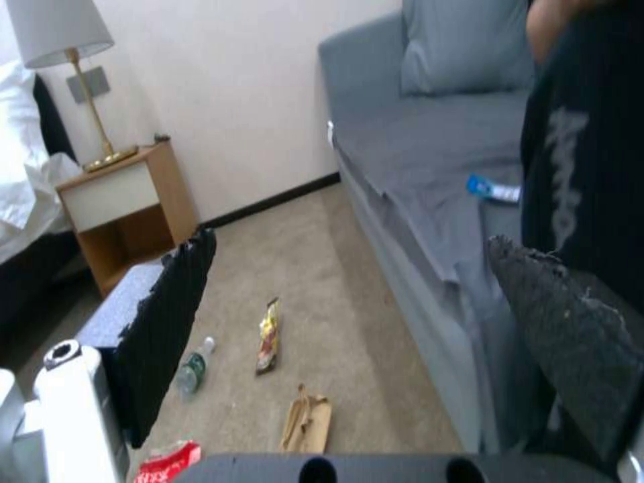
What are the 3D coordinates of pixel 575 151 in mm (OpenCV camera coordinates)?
(239, -65, 307)

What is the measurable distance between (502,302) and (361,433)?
0.41 m

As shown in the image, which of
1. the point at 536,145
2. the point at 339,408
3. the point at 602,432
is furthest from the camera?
the point at 339,408

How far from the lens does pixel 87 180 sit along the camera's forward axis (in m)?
1.37

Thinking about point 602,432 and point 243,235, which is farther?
point 243,235

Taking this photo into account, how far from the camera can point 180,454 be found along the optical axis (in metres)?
0.74

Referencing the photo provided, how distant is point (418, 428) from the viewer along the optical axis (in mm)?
670

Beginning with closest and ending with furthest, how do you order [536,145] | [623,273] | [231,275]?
1. [623,273]
2. [536,145]
3. [231,275]

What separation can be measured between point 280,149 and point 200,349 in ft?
3.51

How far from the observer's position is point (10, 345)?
1.48 meters

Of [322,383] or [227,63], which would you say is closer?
[322,383]

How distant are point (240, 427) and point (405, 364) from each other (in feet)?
1.37

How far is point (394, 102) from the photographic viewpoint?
4.911ft

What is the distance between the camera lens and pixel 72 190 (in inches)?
54.11

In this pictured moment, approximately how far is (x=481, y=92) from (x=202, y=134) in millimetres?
1371

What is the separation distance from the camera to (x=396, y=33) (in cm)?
154.8

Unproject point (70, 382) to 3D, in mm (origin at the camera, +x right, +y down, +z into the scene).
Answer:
(-46, 19, 59)

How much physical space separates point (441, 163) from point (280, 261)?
2.658 ft

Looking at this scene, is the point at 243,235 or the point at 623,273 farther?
the point at 243,235

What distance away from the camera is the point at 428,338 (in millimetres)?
664

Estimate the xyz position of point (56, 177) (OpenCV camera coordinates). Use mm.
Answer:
(-1240, -232, 1507)

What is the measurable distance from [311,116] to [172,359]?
1.82 m

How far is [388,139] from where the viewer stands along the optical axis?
1.05 meters
